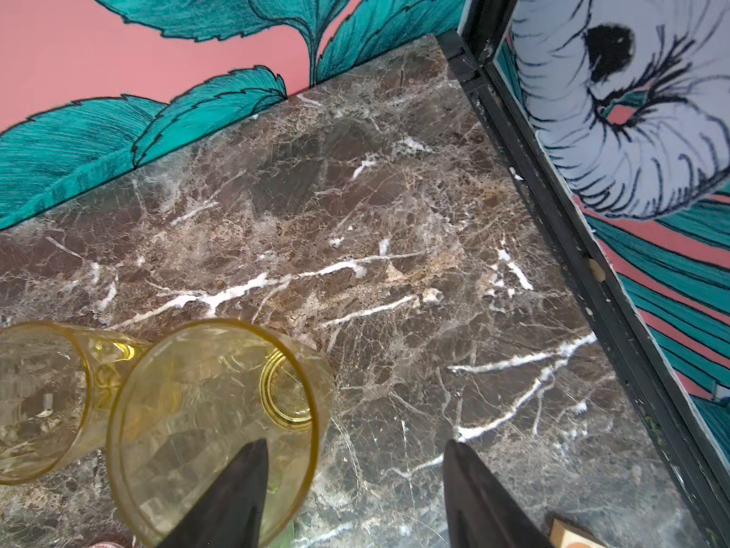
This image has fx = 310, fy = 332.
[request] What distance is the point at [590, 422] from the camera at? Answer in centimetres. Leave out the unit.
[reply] 23.7
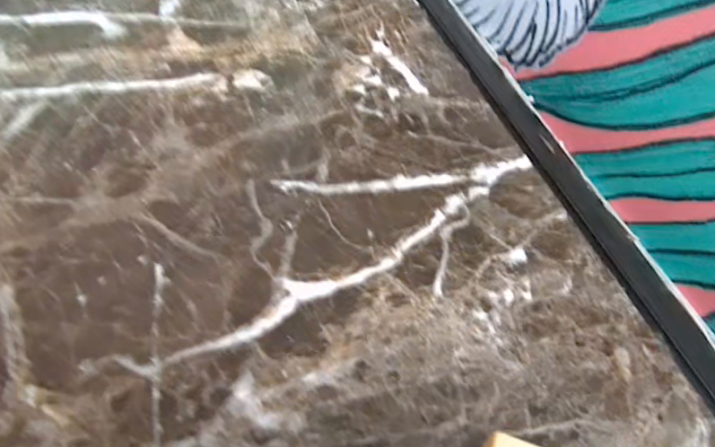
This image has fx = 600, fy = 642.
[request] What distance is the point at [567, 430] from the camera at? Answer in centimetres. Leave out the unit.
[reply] 20.1
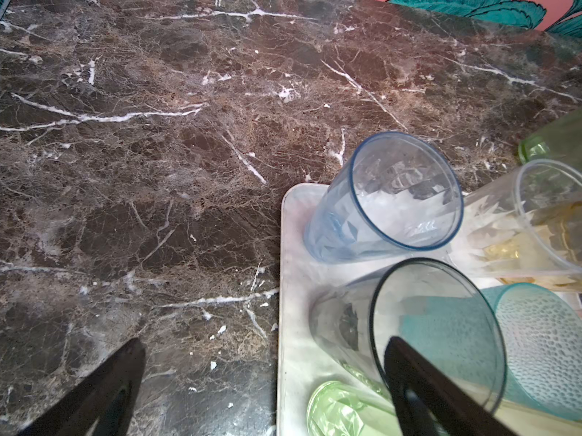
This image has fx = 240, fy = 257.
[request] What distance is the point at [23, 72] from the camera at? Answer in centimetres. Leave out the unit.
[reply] 27.0
